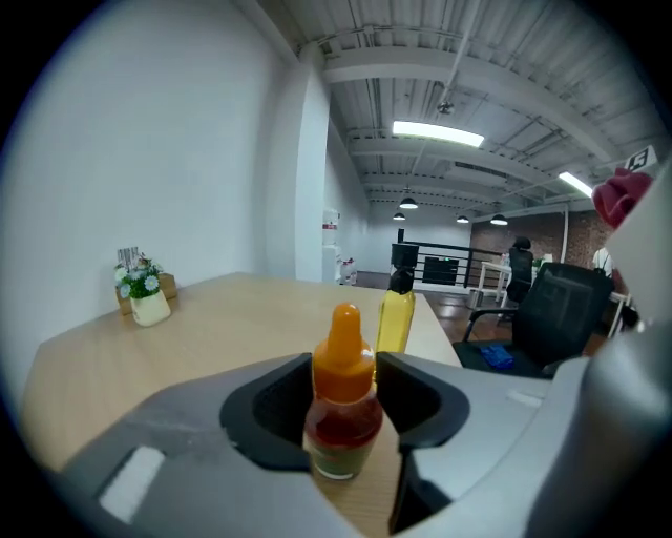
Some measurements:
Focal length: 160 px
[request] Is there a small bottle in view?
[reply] yes
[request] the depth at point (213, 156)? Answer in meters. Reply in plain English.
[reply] The scene depth at point (213, 156) is 0.58 metres.
